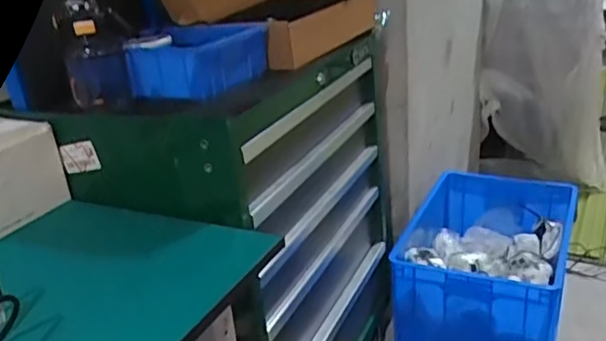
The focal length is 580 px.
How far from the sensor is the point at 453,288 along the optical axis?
56.85 inches

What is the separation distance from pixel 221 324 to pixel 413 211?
4.066 ft

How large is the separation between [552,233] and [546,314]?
422 mm

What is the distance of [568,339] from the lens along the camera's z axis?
161.1 cm

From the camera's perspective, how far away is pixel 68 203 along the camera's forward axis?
3.061ft

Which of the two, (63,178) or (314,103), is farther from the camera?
(314,103)

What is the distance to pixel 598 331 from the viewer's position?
1.64 m

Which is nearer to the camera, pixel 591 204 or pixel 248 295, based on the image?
pixel 248 295

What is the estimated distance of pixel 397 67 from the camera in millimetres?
1687

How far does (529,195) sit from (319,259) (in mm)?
726

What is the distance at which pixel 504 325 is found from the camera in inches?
56.07

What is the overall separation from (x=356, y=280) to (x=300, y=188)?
0.28 meters

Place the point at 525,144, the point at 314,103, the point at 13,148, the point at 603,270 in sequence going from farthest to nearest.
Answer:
the point at 525,144 > the point at 603,270 > the point at 314,103 > the point at 13,148

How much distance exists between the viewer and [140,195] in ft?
2.95

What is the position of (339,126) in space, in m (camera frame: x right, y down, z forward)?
(0.084, -0.101, 1.339)

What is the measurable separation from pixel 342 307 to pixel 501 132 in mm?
1453

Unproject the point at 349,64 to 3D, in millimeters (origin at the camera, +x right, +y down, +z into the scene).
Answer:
(102, -233, 1285)

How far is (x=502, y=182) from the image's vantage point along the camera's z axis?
184.3cm

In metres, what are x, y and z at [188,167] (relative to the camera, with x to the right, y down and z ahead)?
(-0.165, -0.004, 0.844)

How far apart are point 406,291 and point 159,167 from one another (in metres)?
0.88

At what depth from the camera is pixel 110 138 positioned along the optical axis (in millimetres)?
887

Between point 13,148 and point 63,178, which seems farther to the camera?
point 63,178

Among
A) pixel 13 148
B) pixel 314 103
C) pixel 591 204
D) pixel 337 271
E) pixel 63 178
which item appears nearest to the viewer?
pixel 13 148
